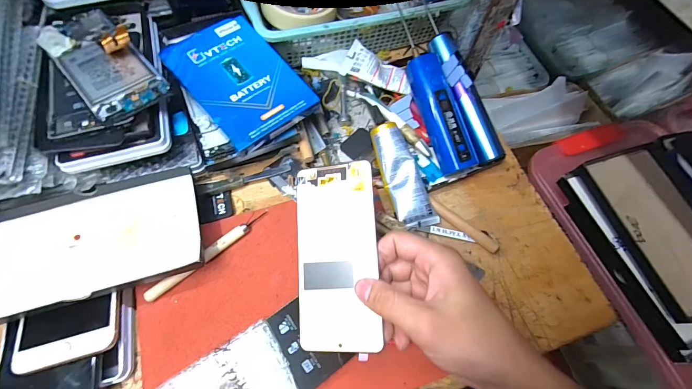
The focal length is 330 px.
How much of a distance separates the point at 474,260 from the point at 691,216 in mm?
236

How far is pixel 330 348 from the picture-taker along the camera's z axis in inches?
10.36

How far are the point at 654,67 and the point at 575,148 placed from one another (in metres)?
0.222

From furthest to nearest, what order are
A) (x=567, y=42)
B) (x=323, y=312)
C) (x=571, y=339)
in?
(x=567, y=42) > (x=571, y=339) > (x=323, y=312)

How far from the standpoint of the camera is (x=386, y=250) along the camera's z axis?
0.884ft

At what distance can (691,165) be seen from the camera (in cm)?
34.6

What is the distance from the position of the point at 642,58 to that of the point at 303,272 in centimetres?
61.2

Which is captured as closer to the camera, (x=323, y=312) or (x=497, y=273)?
(x=323, y=312)

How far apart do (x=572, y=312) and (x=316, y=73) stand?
1.252 ft

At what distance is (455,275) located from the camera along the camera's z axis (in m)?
0.237

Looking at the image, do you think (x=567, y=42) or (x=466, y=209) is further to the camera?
(x=567, y=42)

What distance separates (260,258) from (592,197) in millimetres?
356

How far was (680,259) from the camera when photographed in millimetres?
333

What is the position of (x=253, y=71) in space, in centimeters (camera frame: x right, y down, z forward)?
(-9.6, -12.7, 34.3)

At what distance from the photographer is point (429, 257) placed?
251mm

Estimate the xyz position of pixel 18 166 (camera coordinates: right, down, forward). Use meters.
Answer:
(-0.283, -0.025, 0.284)

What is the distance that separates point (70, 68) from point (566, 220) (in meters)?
0.544

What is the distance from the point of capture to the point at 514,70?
565mm

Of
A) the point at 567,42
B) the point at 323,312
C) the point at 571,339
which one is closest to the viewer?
the point at 323,312

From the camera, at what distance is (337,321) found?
0.270 metres

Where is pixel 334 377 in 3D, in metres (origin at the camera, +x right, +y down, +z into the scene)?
(-0.010, 0.158, 0.284)

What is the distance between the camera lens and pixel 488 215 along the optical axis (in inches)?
14.06

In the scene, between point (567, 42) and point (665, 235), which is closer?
point (665, 235)
